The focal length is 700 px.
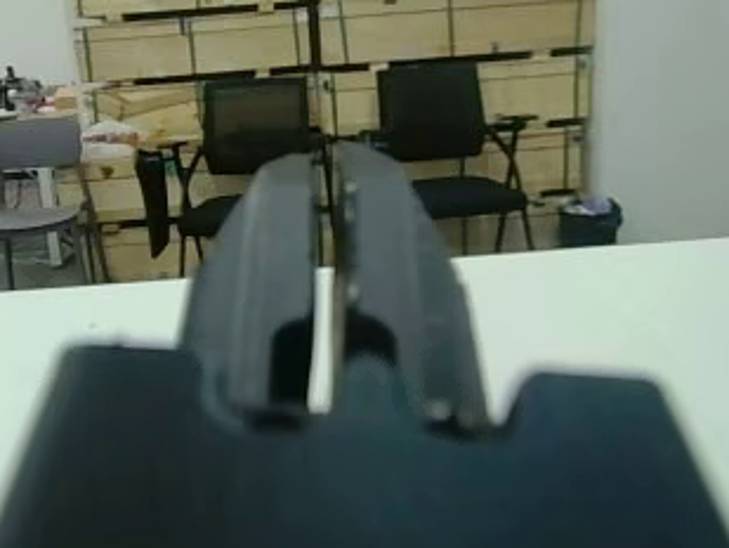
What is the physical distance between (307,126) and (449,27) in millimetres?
681

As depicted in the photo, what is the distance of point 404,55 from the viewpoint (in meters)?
2.655

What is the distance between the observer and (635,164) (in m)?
2.608

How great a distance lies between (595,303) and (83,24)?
2619 mm

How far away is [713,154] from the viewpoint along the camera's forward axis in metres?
2.588

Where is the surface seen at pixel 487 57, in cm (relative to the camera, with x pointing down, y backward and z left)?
(-83.3, -266.5, -47.2)

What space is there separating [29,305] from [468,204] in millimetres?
1848

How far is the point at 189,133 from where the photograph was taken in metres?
2.696

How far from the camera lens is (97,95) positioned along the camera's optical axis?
8.749 ft

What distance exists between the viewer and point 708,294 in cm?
54.7

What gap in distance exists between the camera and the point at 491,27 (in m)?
2.636

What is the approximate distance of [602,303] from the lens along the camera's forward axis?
54.1 centimetres

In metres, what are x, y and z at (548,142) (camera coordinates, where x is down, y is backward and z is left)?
(-0.515, -2.746, -0.719)

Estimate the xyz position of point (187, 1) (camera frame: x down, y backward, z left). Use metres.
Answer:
(-1.053, -2.592, 0.682)

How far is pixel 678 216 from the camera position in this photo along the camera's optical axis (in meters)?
2.659
